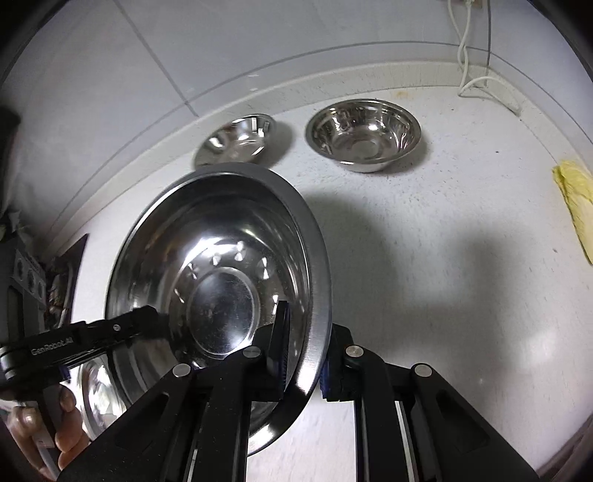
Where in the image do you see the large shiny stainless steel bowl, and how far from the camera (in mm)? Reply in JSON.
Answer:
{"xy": [219, 293], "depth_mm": 166}

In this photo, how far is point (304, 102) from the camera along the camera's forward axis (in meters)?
0.33

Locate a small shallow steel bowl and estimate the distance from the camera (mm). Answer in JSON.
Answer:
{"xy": [237, 139], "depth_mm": 314}

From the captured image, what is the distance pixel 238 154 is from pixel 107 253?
342 mm

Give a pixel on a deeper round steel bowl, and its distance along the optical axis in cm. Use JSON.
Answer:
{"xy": [365, 135], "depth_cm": 24.9}

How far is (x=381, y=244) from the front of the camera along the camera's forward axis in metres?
0.20

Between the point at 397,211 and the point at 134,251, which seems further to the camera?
the point at 397,211

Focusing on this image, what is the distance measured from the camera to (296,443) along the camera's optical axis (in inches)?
5.87

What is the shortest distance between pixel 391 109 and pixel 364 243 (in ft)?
0.57

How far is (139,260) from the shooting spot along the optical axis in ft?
0.52

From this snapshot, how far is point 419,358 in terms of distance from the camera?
0.505 feet

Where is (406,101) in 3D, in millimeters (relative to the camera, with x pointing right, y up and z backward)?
(173, 238, -277)

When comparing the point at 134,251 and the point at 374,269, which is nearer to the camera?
the point at 134,251

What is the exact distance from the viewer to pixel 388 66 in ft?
0.87

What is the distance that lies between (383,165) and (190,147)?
0.35 meters

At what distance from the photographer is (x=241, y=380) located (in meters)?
0.07

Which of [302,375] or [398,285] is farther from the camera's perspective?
[398,285]

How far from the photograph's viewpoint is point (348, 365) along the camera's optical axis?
7.5 centimetres

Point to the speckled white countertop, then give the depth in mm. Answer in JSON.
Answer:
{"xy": [426, 260], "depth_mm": 184}

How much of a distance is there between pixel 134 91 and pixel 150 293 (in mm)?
353

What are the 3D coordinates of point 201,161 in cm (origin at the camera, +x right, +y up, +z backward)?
(-14.1, 13.0, -29.6)
